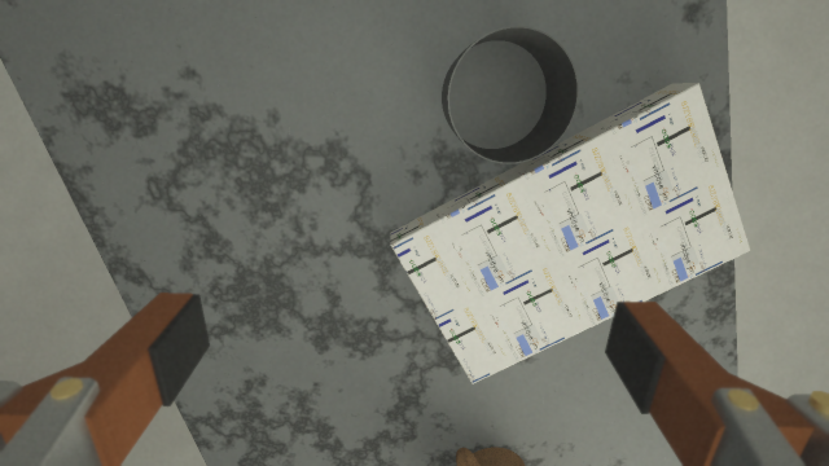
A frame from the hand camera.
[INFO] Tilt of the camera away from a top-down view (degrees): 18
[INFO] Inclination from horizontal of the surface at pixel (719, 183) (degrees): 0
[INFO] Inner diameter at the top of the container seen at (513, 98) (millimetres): 83
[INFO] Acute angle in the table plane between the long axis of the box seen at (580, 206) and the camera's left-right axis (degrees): 28
